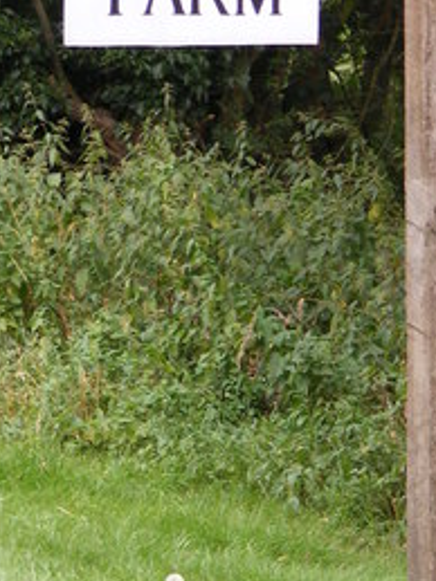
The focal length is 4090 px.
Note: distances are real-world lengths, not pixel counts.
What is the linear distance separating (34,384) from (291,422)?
1613 millimetres

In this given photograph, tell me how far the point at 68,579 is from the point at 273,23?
2893 mm

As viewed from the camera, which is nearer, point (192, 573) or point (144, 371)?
point (192, 573)

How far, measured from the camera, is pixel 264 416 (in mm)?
20319

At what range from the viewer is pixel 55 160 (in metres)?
23.6

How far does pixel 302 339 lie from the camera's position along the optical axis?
2023 centimetres

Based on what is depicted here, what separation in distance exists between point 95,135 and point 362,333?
3.51 metres

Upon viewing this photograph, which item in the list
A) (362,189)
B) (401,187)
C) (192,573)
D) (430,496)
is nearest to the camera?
(430,496)

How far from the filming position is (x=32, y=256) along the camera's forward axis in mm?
21992

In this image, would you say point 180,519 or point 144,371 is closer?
point 180,519

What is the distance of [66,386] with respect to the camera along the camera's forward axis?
20160 millimetres

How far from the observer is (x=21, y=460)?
59.4 feet

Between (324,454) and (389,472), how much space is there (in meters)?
0.48

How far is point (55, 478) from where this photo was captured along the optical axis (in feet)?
58.3

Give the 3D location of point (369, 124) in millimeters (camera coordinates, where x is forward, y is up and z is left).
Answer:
(36936, 1502, -1369)

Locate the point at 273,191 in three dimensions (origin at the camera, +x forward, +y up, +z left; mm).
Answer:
(24467, 591, -329)

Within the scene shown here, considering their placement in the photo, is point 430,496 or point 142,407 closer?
point 430,496

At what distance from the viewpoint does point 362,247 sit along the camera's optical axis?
22.2m

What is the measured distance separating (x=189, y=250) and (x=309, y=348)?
159cm

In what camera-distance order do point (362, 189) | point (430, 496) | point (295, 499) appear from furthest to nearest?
point (362, 189) > point (295, 499) > point (430, 496)

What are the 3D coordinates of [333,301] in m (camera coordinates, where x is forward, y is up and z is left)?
(20.98, -0.06, -0.59)

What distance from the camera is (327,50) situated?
3741cm

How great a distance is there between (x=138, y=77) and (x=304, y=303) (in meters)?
16.3
